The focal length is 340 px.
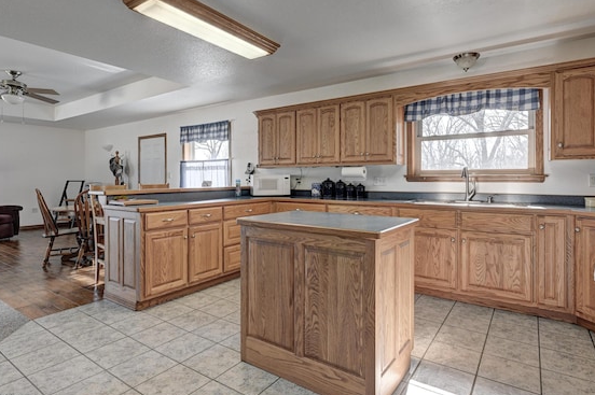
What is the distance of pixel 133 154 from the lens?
7223mm

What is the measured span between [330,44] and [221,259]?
8.03 ft

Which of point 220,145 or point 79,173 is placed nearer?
point 220,145

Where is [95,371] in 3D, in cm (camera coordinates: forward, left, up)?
(206, 121, -104)

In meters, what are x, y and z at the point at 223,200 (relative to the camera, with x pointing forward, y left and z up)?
(3.86, 0.84, -0.04)

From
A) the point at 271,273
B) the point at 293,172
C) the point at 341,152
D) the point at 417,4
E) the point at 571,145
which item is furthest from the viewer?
the point at 293,172

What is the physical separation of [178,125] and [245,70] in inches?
118

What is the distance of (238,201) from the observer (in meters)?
3.90

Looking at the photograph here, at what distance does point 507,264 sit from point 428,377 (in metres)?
1.48

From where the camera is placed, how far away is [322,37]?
293cm

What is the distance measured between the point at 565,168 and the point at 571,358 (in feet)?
5.72

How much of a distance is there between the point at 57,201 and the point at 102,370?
7620 millimetres

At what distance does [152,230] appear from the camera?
9.91 feet

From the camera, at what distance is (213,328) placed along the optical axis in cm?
265

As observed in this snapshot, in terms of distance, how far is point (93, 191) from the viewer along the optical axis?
370 cm

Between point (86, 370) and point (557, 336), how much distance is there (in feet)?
10.5

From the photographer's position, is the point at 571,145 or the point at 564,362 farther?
the point at 571,145

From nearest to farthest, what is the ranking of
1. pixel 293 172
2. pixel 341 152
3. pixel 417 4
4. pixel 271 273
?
pixel 271 273
pixel 417 4
pixel 341 152
pixel 293 172

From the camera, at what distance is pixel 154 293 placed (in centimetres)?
308

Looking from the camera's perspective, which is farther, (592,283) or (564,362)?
(592,283)

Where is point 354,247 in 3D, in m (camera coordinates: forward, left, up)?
(1.69, -0.28, -0.24)

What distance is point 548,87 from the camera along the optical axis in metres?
3.04

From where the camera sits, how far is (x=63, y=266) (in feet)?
14.7
